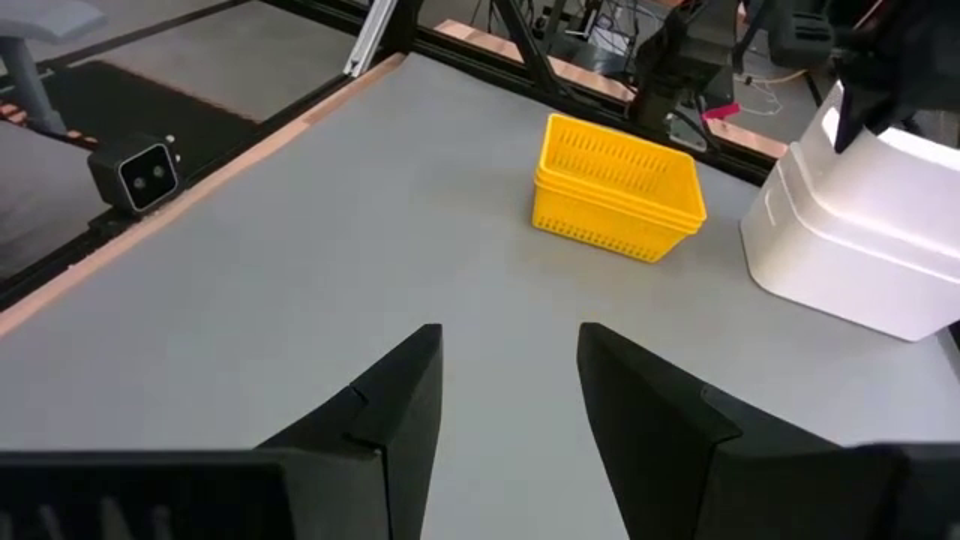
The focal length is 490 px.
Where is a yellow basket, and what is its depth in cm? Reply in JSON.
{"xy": [618, 201], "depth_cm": 41.7}
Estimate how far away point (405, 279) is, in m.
0.390
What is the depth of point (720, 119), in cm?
70.6
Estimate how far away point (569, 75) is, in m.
0.735
